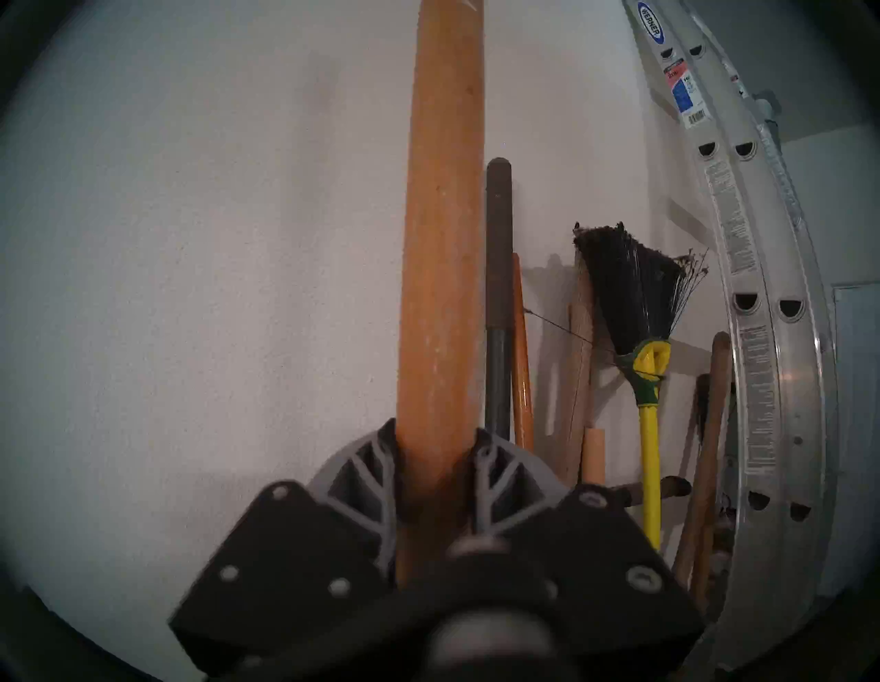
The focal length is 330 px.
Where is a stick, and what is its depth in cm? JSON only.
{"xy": [441, 292], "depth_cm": 11.0}
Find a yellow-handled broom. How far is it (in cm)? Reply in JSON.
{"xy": [643, 287], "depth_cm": 46.1}
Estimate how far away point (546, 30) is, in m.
0.545
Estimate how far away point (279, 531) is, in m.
0.066
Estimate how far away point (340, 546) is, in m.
0.063
